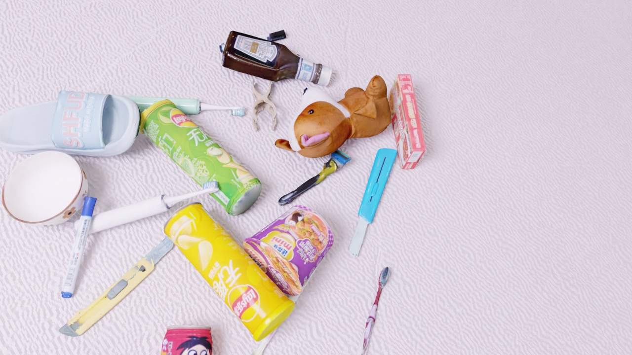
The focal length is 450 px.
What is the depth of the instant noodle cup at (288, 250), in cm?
66.7
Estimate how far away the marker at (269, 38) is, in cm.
85.8
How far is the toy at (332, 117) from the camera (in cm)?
75.1
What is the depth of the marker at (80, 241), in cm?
65.0
